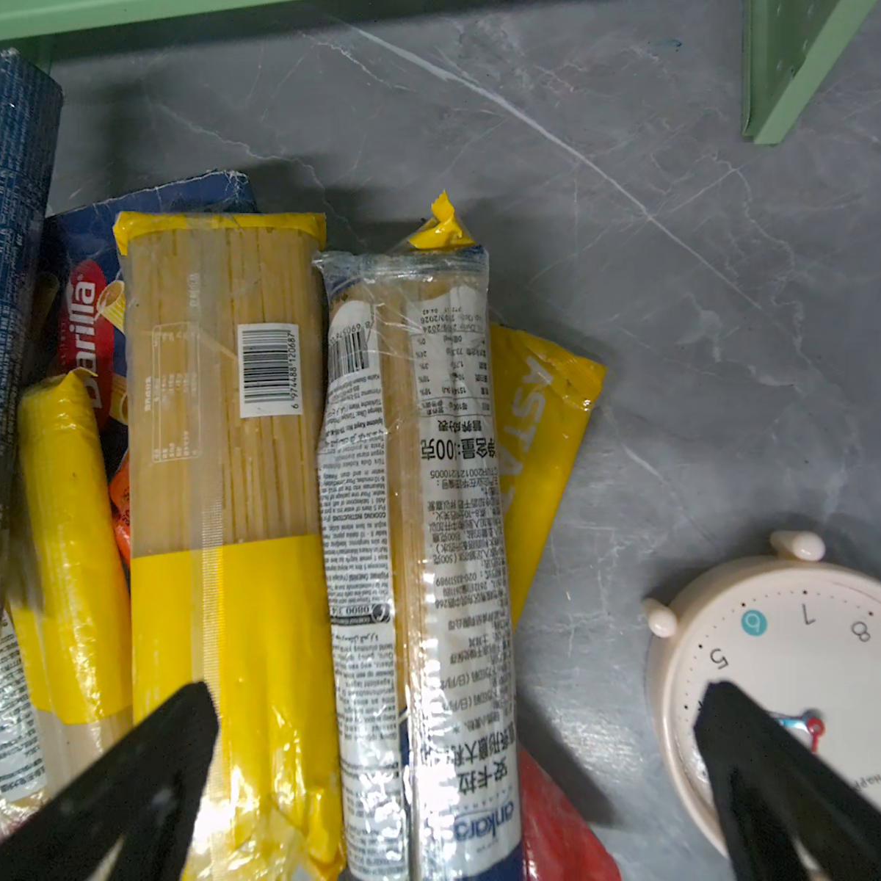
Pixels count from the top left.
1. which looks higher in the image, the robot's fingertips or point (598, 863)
The robot's fingertips.
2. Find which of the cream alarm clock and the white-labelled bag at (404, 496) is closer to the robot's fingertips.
white-labelled bag
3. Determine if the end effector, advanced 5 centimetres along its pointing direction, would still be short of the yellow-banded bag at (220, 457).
Yes.
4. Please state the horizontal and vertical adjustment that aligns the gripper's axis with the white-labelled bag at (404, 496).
Left by 1.6 centimetres, then down by 2.4 centimetres.
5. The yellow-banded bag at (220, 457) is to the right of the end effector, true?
No.
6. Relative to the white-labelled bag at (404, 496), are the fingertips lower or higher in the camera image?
Lower.
